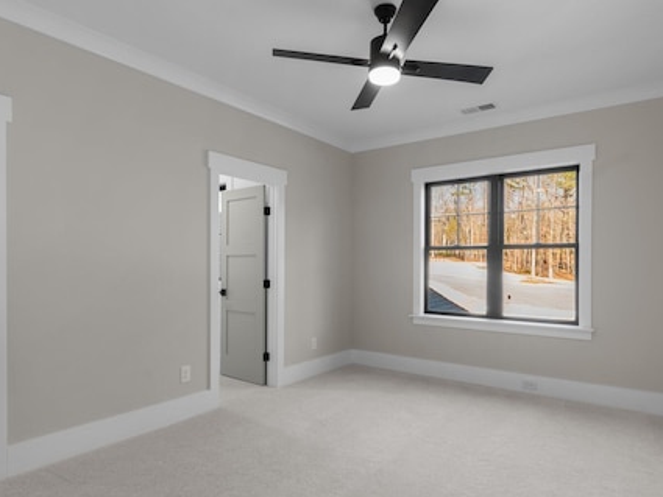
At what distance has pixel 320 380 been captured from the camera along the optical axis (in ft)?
15.6

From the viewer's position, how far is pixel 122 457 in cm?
287

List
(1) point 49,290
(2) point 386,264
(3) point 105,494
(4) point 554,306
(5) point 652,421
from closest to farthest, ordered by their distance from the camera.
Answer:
(3) point 105,494 → (1) point 49,290 → (5) point 652,421 → (4) point 554,306 → (2) point 386,264

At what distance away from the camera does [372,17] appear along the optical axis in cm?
285

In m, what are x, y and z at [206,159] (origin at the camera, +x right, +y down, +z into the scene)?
(-1.04, -0.74, 3.85)

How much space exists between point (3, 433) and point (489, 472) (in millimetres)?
2850

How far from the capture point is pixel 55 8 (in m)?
2.81

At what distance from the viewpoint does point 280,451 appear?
2964 millimetres

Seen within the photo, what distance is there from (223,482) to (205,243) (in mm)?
1926

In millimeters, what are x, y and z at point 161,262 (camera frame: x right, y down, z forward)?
(-1300, 114, 3487)

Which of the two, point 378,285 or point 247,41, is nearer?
point 247,41

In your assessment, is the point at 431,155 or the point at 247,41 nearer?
the point at 247,41

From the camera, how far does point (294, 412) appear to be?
3.75m

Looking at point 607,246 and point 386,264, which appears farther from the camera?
point 386,264

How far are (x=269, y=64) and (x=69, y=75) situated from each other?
4.44ft

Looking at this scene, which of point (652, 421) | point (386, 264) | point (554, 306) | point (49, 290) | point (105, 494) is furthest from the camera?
point (386, 264)

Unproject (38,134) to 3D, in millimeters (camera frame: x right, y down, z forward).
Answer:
(-1791, -690, 2839)

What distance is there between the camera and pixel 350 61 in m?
2.71

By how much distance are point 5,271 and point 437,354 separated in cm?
391

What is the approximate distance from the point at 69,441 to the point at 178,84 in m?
2.68

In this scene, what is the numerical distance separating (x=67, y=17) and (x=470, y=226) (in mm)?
3870

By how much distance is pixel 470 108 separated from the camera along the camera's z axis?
4356 mm

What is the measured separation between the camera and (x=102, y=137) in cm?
316
